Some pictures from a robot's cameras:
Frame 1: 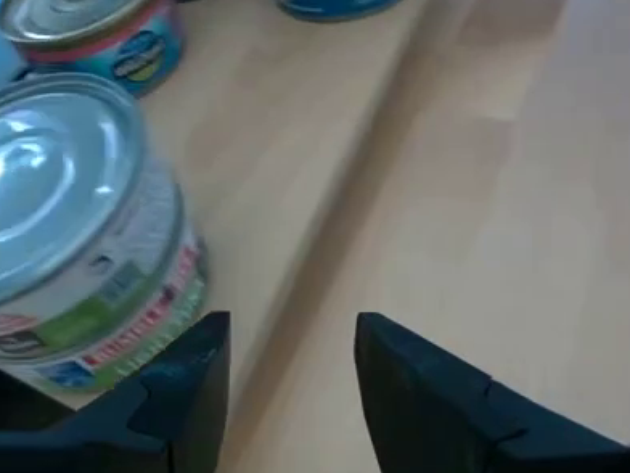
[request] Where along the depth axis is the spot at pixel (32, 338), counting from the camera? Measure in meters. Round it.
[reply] 0.12
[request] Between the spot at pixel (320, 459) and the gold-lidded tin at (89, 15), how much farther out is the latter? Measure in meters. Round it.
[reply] 0.04
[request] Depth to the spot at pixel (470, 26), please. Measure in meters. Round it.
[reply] 0.30
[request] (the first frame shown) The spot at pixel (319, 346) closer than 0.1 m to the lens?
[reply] No
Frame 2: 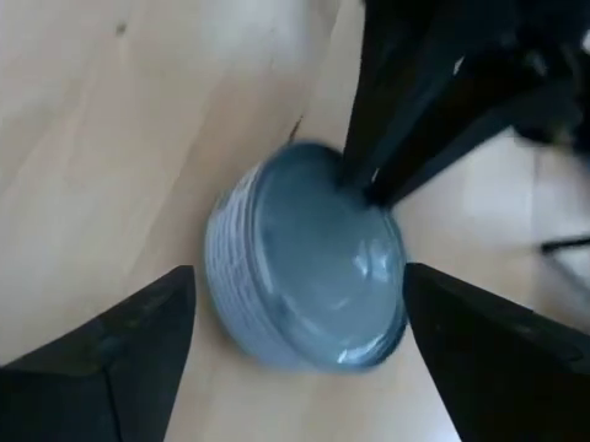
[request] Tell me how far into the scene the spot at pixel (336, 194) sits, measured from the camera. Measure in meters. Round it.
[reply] 0.16
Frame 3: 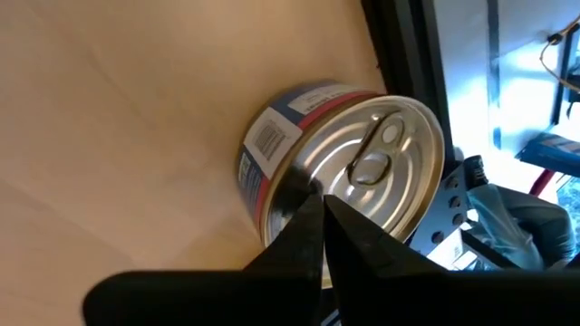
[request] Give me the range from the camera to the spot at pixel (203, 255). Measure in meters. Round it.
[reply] 0.15
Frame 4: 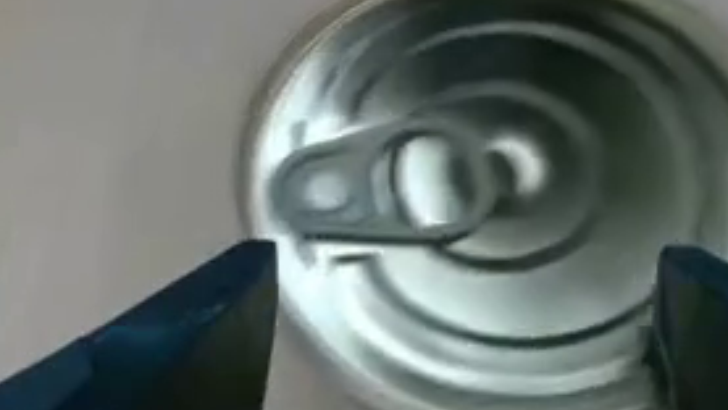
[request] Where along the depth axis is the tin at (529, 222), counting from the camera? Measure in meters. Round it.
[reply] 0.12
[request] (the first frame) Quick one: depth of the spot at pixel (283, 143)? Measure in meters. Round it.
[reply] 0.21
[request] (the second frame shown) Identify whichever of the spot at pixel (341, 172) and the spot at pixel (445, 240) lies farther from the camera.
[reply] spot at pixel (445, 240)
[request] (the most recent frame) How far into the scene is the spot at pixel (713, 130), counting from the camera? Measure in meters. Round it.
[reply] 0.12
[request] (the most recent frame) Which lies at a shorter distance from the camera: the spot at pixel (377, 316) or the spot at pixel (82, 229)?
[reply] spot at pixel (377, 316)
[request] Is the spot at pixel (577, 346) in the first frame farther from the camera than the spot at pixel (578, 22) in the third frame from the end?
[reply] Yes
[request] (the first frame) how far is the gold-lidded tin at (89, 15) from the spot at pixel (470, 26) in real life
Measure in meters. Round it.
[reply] 0.20
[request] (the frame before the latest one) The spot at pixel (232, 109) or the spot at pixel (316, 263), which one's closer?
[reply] spot at pixel (316, 263)
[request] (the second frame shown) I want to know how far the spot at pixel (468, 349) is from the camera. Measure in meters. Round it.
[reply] 0.08
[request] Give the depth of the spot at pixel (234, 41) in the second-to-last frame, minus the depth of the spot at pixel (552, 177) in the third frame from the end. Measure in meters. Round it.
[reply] -0.29
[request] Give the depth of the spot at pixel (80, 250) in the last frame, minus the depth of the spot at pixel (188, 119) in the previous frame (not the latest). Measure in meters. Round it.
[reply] 0.06
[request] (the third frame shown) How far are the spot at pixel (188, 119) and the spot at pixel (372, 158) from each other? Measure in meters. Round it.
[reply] 0.08
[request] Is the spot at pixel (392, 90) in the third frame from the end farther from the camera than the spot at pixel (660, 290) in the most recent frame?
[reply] Yes
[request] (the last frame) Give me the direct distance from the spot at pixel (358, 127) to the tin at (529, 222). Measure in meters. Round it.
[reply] 0.03
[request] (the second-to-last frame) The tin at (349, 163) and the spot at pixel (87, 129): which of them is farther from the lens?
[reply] tin at (349, 163)
